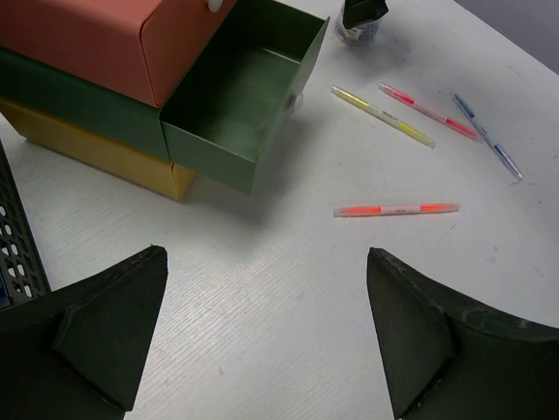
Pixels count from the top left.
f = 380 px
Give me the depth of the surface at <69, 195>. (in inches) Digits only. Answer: 15.9
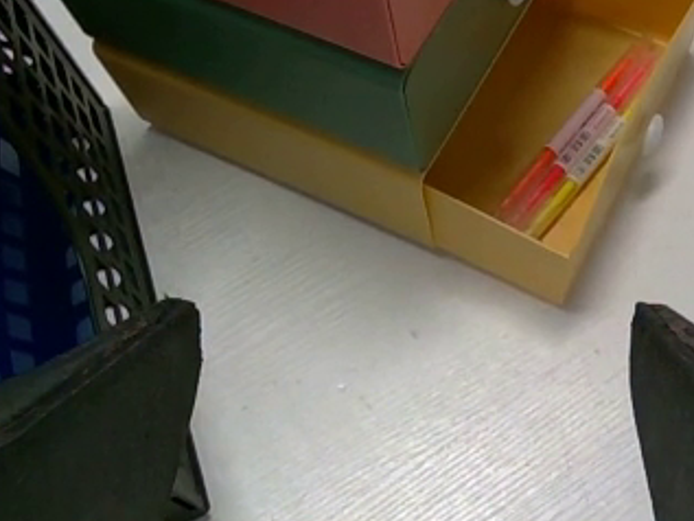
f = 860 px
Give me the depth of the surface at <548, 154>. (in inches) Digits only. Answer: 18.0
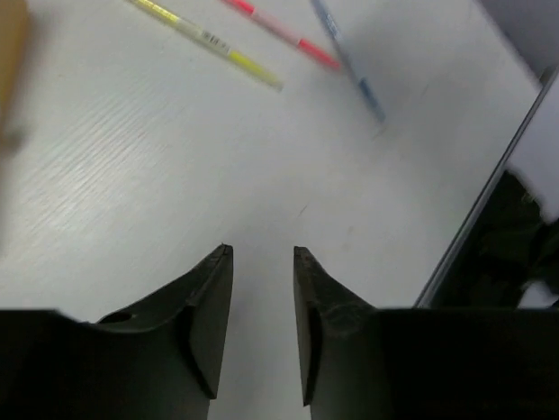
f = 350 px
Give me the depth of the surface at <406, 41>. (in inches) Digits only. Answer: 15.1
